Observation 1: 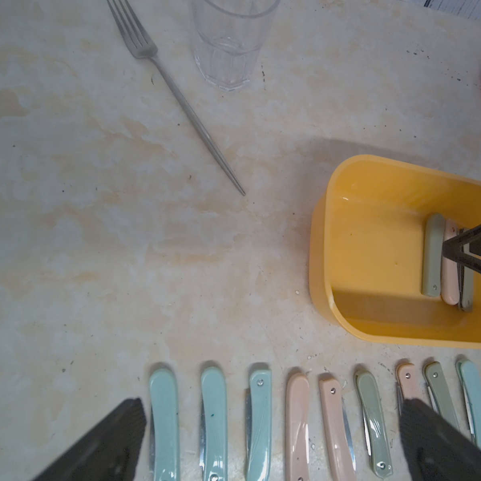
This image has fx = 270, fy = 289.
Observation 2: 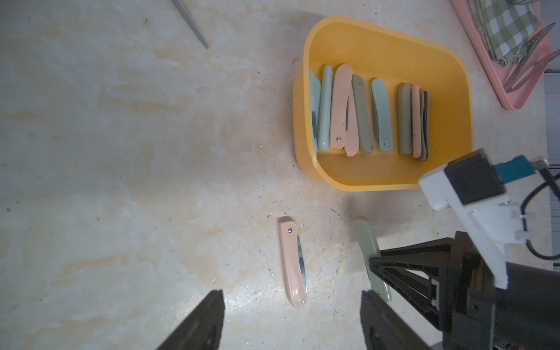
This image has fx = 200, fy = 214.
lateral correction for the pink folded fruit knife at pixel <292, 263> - right
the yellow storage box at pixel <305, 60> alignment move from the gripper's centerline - right: 0.8 inches and up: 3.9 inches
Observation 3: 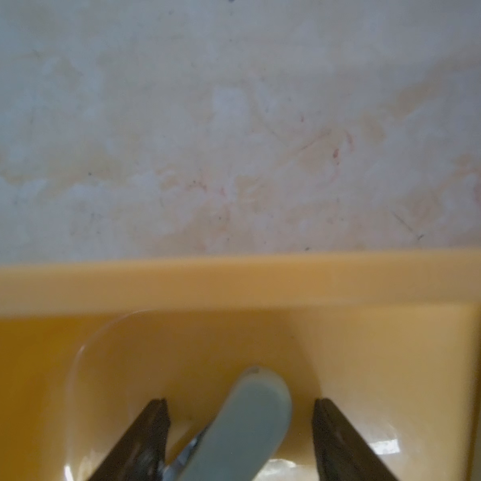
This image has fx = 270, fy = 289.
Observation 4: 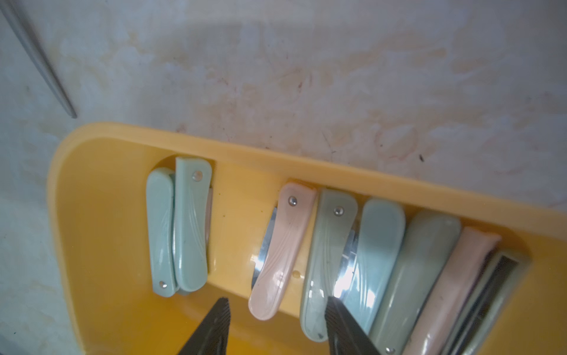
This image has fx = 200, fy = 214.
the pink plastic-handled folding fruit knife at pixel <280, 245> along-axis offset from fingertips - 1.4 inches
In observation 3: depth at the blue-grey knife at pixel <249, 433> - 3.2 inches
